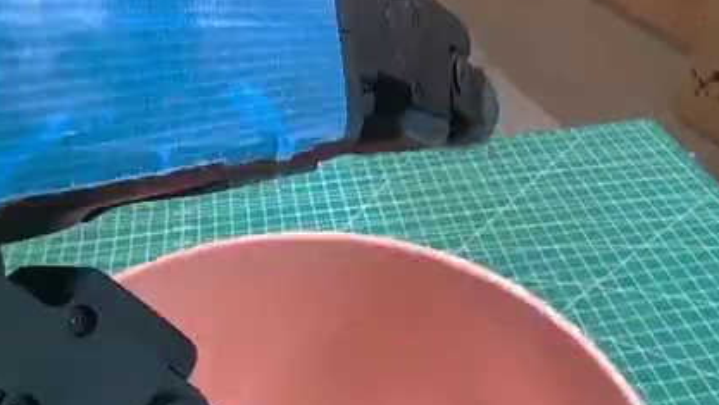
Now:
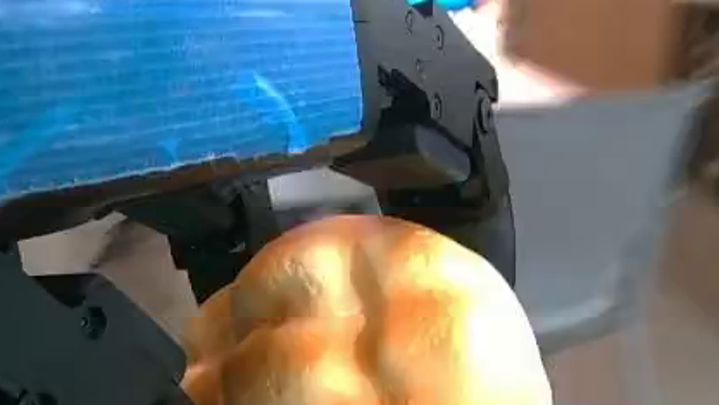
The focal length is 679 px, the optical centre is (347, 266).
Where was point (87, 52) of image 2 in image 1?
on the gripper
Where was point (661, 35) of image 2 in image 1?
out of view
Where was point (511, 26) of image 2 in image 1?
out of view
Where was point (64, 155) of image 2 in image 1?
on the gripper
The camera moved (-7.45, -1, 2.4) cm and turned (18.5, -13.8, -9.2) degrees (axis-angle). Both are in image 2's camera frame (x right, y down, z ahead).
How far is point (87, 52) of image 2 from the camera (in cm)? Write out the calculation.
Match in image 1: it moves with the camera, so can't triangulate
Depth ≈ 6.0 cm
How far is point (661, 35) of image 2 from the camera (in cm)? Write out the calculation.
Match in image 1: out of view, so can't triangulate
Depth ≈ 269.2 cm
